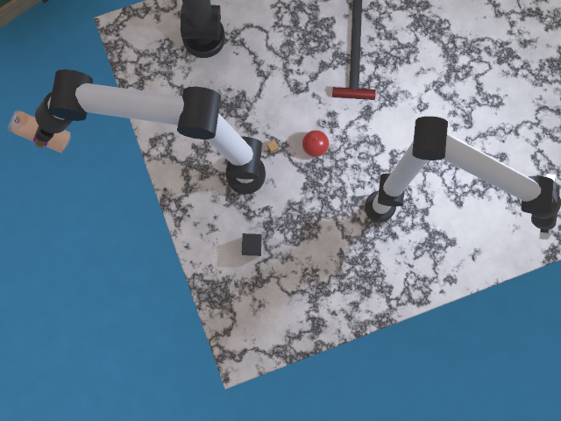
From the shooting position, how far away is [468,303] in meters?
2.524

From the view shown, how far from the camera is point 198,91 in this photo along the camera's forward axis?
1475mm

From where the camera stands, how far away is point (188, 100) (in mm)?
1477

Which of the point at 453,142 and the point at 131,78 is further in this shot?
the point at 131,78

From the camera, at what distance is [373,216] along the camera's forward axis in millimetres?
1888

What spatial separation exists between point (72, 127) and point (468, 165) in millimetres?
1639

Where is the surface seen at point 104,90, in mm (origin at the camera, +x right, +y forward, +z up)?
(-350, 1522, 239)

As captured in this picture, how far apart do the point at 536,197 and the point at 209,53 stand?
92.3 centimetres

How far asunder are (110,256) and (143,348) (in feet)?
1.060

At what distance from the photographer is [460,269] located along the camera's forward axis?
189.9cm

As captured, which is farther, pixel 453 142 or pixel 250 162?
pixel 250 162

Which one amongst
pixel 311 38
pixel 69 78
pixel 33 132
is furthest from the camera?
pixel 311 38

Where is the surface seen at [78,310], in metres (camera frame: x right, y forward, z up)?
(-0.660, 2.495, -0.328)

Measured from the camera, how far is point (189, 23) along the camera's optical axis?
73.53 inches

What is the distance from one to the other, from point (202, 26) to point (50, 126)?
46.5 centimetres

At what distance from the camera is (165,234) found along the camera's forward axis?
2.553m

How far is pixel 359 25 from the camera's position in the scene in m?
2.005
